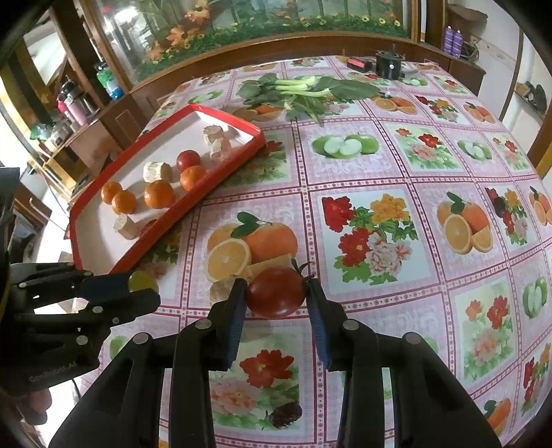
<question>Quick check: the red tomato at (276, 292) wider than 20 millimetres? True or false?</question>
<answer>true</answer>
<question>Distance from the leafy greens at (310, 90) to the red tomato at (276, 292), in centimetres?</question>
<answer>34.7 centimetres</answer>
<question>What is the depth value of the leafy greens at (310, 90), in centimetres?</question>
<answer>30.7 centimetres</answer>
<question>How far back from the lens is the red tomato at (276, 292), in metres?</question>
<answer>0.103 metres</answer>
